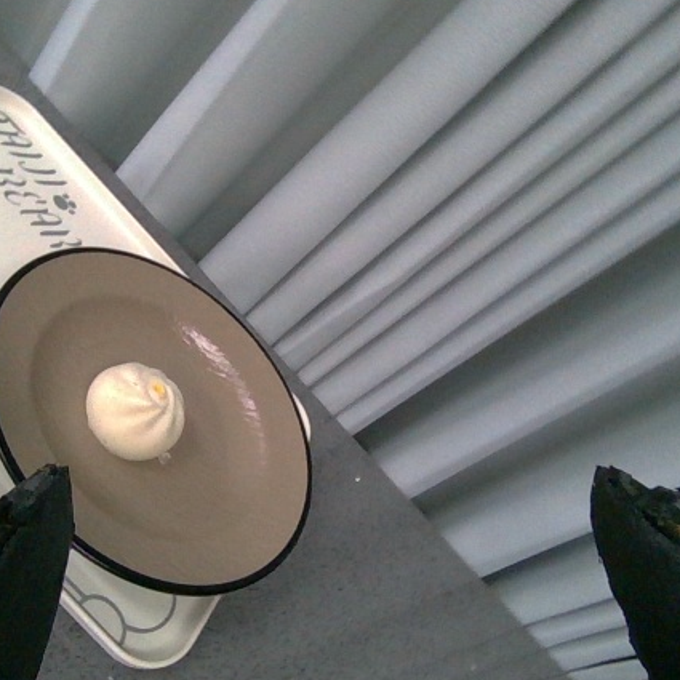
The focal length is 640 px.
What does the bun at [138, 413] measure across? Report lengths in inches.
Approximately 2.0 inches
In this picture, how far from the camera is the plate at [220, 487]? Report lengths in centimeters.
Approximately 37.2 centimeters
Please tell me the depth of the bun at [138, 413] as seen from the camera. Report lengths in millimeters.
Approximately 327 millimeters
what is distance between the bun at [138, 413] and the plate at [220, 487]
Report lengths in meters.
Approximately 0.076 meters
